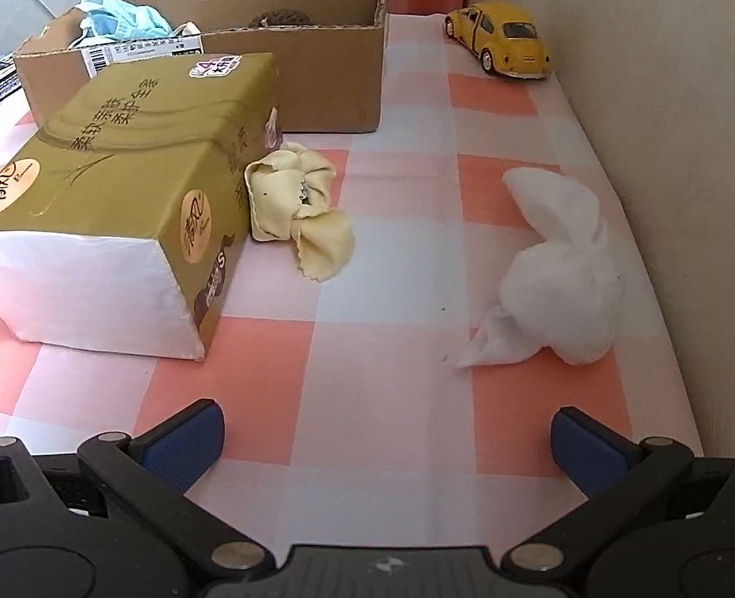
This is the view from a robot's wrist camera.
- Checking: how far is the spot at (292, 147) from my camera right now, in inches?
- The spot at (292, 147) sits 8.3in from the camera.
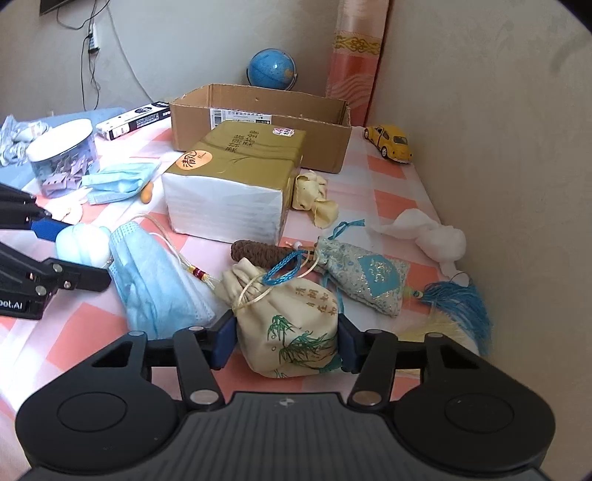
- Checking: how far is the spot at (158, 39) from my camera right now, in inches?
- The spot at (158, 39) sits 38.2in from the camera.
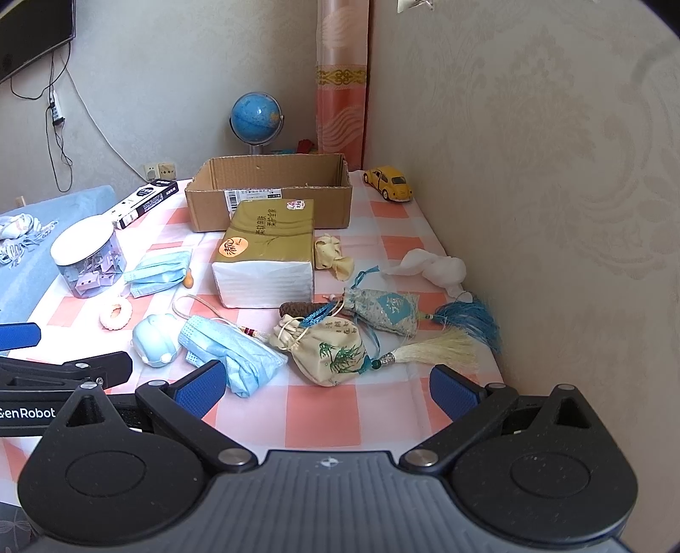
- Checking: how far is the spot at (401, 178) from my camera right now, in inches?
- The spot at (401, 178) sits 19.9in from the camera.
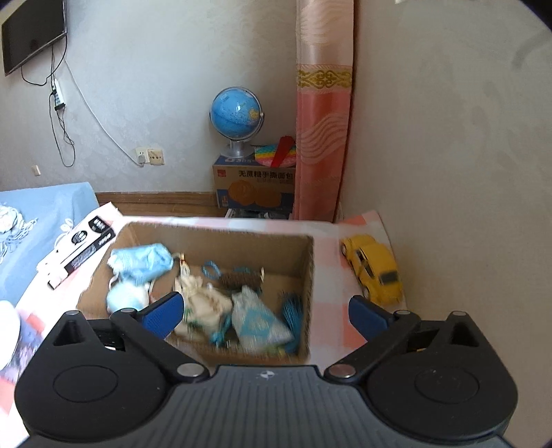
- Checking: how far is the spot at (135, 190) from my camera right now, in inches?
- The spot at (135, 190) sits 54.1in from the camera.
